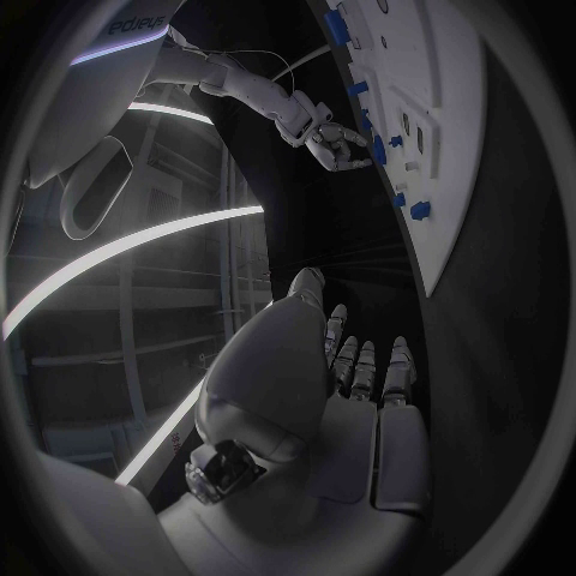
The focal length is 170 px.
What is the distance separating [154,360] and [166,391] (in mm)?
419

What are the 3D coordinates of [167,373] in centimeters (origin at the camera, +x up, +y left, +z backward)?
(-99.9, 180.9, -189.4)

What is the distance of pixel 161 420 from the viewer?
1.488 meters

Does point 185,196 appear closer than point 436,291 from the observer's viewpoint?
No

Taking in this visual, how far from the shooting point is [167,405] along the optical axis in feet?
5.924

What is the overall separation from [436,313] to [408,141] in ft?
0.623

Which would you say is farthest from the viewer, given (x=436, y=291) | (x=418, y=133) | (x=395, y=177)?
(x=395, y=177)

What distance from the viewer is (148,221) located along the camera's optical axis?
1.774 metres

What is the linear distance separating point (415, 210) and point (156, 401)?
2910mm

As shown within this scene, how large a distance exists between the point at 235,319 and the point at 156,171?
7.508 feet

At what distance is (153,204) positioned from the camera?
1823 millimetres

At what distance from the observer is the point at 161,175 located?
190.2 cm

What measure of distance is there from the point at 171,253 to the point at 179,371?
142.0 cm

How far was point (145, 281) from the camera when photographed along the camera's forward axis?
168.9cm

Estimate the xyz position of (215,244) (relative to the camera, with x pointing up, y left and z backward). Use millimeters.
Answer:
(623, 1326, -2683)

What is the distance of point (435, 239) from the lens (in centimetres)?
14.0

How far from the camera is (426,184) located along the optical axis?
0.418 feet

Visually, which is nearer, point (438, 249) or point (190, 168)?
point (438, 249)

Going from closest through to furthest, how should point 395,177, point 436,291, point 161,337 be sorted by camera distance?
point 436,291 < point 395,177 < point 161,337

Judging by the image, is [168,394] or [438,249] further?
[168,394]

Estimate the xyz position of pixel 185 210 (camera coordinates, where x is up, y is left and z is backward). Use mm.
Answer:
(1034, 1750, -2295)

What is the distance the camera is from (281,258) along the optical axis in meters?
1.524

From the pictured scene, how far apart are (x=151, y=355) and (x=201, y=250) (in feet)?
4.982
